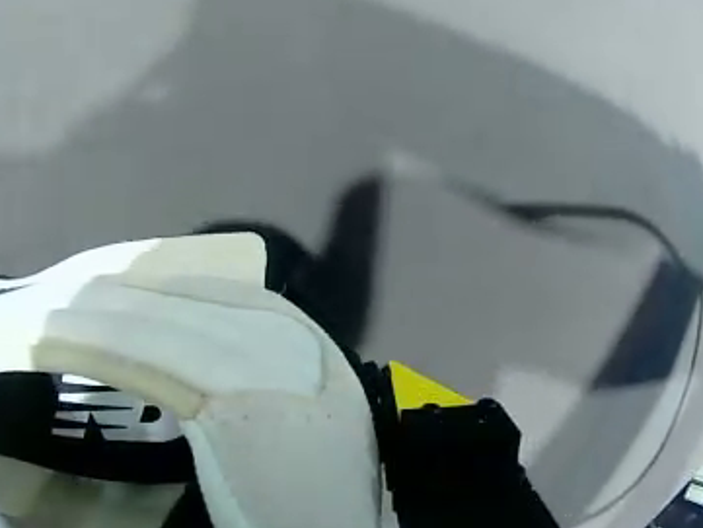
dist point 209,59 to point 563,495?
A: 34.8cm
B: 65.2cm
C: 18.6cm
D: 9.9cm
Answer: A
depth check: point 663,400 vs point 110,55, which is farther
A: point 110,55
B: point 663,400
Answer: B
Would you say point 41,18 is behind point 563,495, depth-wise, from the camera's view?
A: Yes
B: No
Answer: B
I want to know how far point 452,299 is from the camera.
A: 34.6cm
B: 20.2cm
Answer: B
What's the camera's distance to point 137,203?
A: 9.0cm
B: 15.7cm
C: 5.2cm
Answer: B
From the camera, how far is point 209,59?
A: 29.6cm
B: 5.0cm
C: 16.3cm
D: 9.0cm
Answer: C
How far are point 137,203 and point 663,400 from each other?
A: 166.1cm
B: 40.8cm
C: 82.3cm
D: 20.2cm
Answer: B
